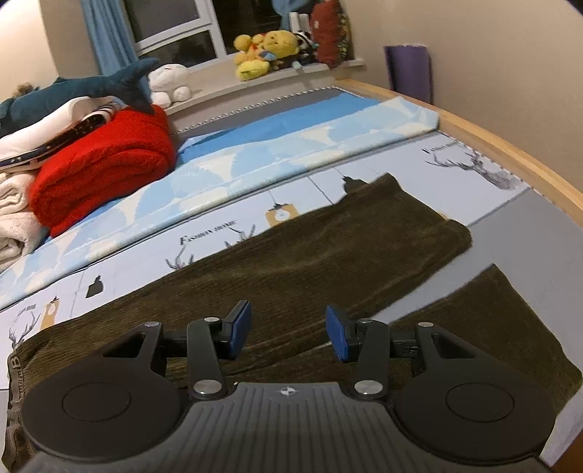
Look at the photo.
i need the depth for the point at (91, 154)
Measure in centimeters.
~60.9 centimeters.
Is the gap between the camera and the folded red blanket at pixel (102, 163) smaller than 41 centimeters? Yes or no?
No.
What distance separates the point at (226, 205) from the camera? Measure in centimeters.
~57.5 centimeters.
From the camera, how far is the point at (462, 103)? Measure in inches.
~33.8 inches.
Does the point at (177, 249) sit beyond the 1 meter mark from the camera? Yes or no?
No.
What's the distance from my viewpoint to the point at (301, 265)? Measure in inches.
~16.0 inches.
